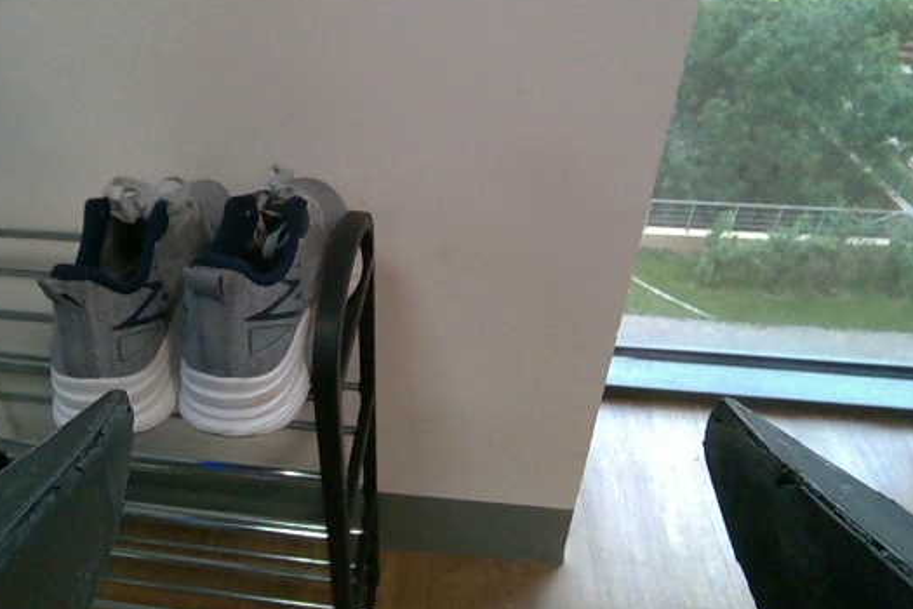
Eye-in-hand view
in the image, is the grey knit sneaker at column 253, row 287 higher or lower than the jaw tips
In the image, the grey knit sneaker at column 253, row 287 appears higher than the jaw tips.

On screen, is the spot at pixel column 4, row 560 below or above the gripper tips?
In the image, the spot at pixel column 4, row 560 is below the gripper tips.

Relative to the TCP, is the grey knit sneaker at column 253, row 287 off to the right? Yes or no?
No.

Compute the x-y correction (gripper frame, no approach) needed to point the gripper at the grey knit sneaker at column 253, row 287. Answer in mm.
Go 76 mm to the left and 154 mm down.

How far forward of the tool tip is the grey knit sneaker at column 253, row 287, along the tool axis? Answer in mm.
278 mm ahead.

